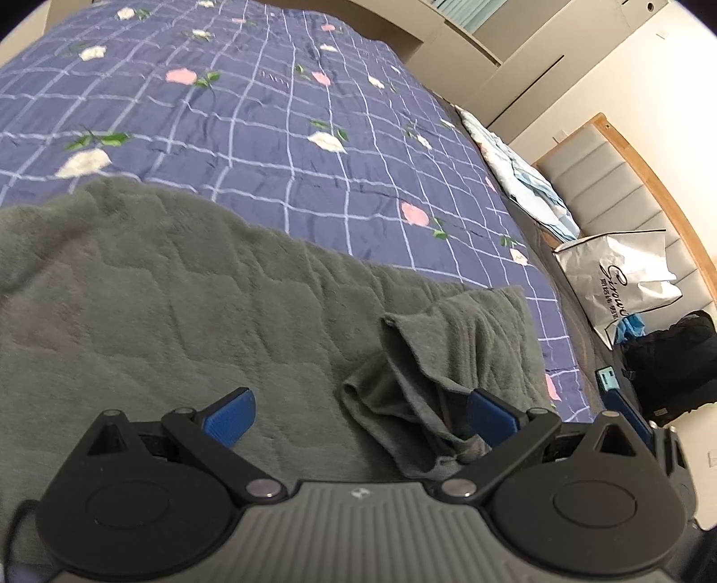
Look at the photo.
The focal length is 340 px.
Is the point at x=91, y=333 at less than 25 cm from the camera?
Yes
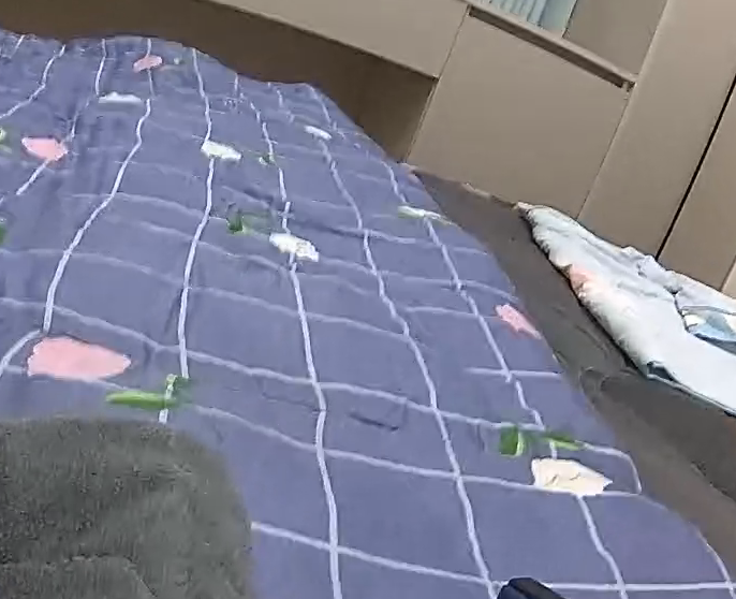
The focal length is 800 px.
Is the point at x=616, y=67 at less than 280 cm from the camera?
Yes
